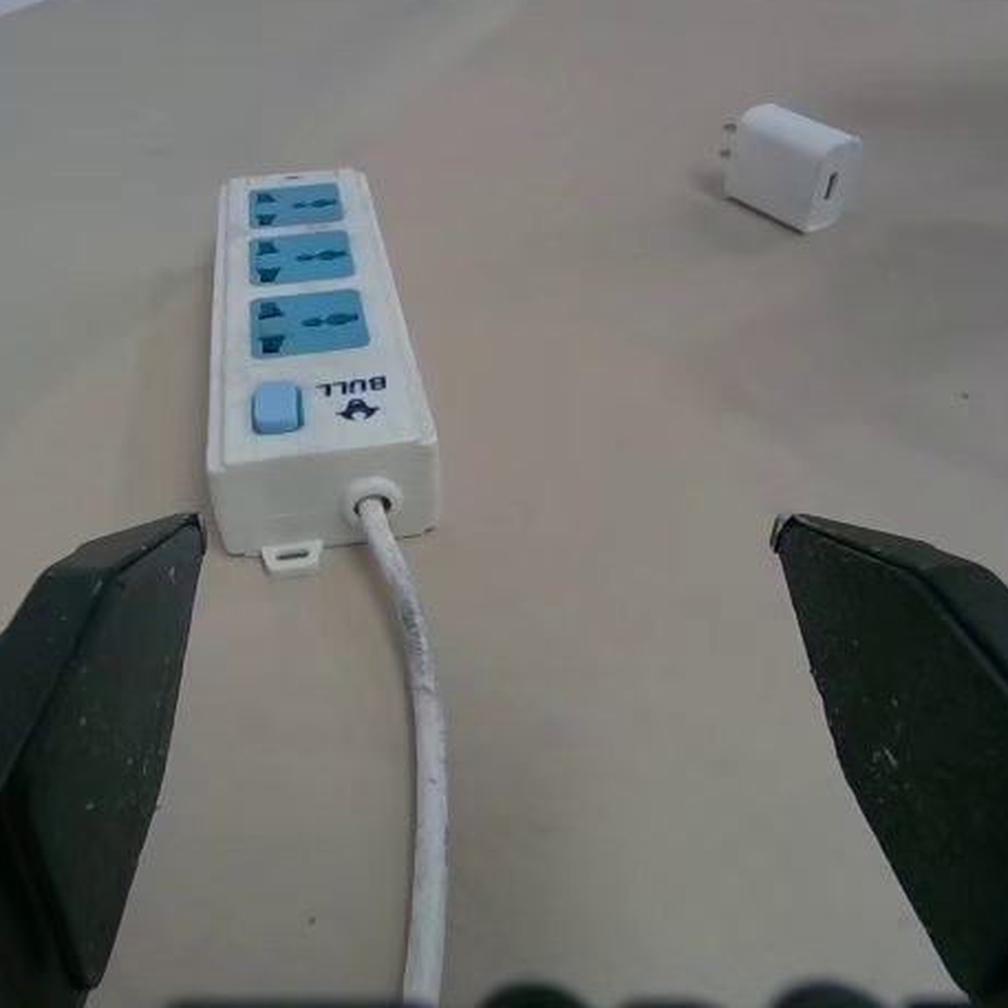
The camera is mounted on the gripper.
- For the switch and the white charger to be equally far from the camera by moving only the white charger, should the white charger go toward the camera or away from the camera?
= toward the camera
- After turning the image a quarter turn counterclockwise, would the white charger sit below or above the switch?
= above
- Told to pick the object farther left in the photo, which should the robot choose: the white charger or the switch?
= the switch
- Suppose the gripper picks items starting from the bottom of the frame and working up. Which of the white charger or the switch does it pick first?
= the switch
